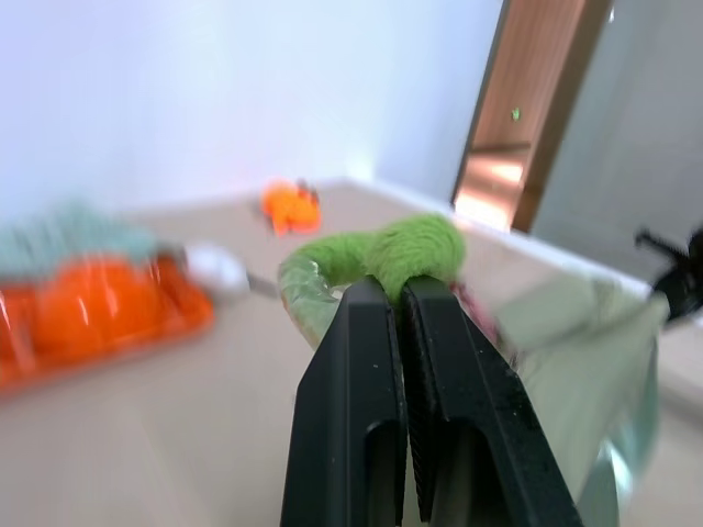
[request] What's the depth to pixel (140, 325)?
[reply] roughly 37.0 cm
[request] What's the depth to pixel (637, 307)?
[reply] roughly 26.5 cm
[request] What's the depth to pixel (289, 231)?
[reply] roughly 64.0 cm
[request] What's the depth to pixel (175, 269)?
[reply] roughly 43.0 cm
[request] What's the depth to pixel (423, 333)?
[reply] roughly 7.0 cm
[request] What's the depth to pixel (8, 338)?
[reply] roughly 34.9 cm
